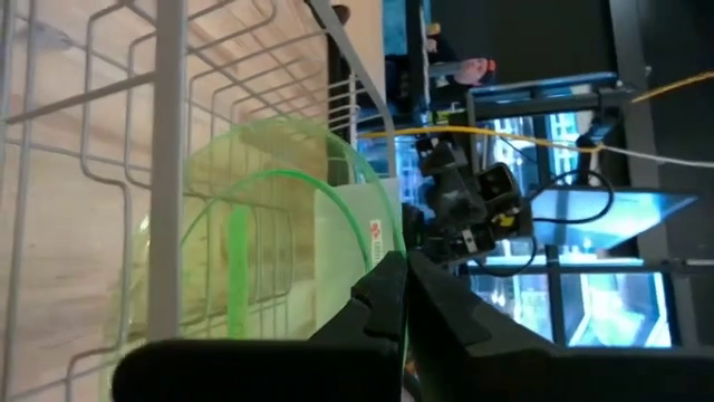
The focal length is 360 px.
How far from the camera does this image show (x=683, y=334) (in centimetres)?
281.5

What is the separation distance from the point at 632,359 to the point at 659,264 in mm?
3754

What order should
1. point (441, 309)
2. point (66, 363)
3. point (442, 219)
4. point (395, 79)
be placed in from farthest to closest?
point (395, 79), point (442, 219), point (66, 363), point (441, 309)

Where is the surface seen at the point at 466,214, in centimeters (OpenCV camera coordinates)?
(12.6, 1.2, 42.7)

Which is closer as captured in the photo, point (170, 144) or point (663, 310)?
point (170, 144)

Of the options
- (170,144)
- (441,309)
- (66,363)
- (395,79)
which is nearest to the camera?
(441,309)

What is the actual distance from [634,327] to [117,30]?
363.8 cm

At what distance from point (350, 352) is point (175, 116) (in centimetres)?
9.5

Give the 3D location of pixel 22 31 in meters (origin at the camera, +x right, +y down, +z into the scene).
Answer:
(-0.179, -0.092, 0.190)

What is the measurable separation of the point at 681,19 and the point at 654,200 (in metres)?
3.23

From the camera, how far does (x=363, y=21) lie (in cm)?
101.1

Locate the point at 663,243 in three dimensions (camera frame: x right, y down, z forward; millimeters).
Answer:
(2479, 319, 2923)

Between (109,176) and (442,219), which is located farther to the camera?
(442,219)

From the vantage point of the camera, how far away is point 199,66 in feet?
1.07

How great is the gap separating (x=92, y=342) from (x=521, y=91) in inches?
125.64

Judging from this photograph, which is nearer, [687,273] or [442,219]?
[442,219]

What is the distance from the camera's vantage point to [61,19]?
209 millimetres

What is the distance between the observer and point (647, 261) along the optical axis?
2.90m

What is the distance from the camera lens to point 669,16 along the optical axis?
9.869ft

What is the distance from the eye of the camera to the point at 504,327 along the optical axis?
61mm

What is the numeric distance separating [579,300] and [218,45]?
3.31 m

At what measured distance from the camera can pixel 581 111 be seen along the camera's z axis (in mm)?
924

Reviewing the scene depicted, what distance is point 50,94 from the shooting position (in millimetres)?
201
